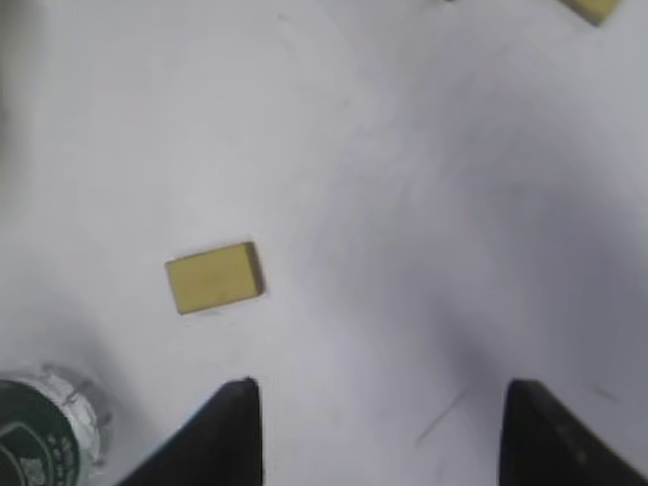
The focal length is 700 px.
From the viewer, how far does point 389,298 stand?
0.278 m

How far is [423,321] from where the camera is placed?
0.910 feet

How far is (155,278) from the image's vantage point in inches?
11.37

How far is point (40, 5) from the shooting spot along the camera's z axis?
29.0 cm

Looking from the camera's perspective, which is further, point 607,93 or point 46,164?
point 46,164

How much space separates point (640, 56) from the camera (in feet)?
0.869

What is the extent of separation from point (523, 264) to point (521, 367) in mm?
41

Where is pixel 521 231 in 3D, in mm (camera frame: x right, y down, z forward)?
(77, -4, 272)

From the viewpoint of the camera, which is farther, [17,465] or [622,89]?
[622,89]

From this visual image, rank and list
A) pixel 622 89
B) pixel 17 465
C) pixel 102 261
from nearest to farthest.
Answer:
pixel 17 465 → pixel 622 89 → pixel 102 261

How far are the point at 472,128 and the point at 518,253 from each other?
52mm

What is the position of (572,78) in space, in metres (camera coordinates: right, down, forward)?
(0.096, -0.064, 0.268)

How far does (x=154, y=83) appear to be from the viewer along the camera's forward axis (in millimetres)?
286

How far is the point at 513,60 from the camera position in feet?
0.886

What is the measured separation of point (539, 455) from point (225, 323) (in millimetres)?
204

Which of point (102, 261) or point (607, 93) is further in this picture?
point (102, 261)

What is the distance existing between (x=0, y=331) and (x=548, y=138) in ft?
0.763

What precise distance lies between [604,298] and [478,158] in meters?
0.073

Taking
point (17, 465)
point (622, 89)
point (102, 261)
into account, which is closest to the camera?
point (17, 465)

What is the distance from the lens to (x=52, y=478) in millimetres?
247

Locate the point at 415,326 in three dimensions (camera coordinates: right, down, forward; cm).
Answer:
(3.6, 3.3, 27.8)

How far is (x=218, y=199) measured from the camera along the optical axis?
285 mm

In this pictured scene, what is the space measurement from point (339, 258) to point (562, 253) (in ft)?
0.287
